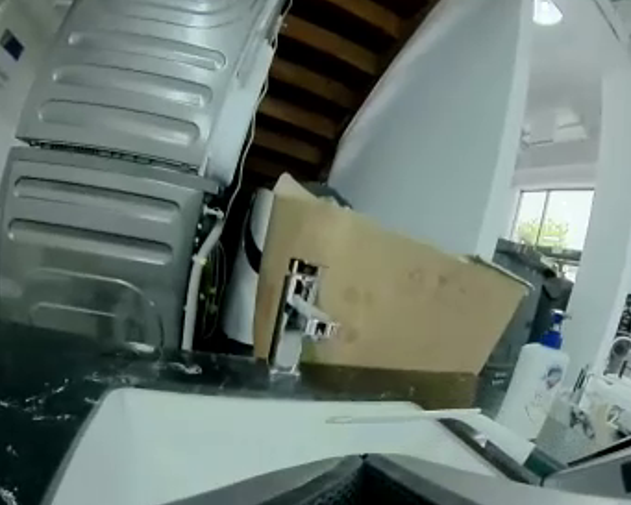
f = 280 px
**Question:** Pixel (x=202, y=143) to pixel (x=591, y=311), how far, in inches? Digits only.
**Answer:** 67.1

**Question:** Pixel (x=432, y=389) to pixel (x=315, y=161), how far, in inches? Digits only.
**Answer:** 85.0

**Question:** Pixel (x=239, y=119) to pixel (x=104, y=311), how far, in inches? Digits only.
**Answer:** 22.8

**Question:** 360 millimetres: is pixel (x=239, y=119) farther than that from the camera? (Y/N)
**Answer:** Y

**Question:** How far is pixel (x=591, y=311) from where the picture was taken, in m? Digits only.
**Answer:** 0.973

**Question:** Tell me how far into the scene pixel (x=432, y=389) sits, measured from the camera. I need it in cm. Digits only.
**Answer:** 44.3

